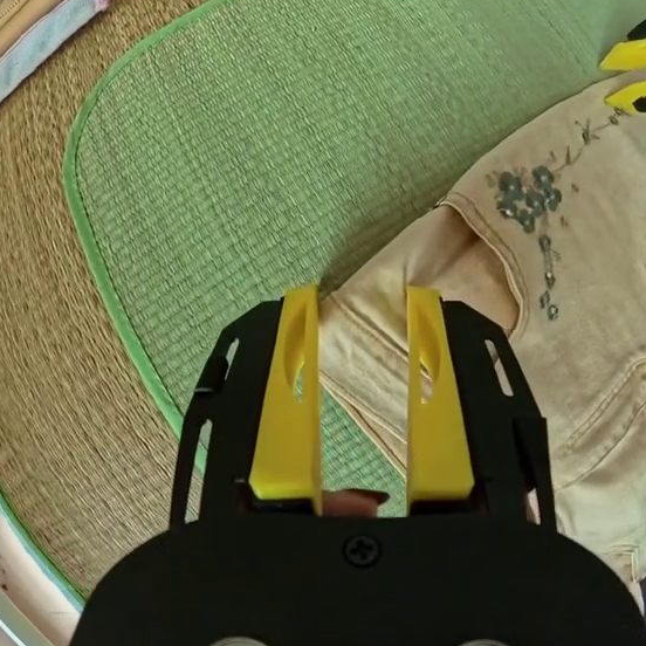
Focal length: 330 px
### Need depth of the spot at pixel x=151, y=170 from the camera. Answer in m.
Around 0.228 m.

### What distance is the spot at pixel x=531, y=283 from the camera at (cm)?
Estimated at 22.2 cm.

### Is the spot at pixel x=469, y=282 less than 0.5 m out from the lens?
yes

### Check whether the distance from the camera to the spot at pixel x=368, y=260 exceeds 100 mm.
yes

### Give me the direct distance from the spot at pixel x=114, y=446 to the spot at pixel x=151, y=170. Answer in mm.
About 228 mm.

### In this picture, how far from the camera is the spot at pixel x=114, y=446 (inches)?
9.7 in.

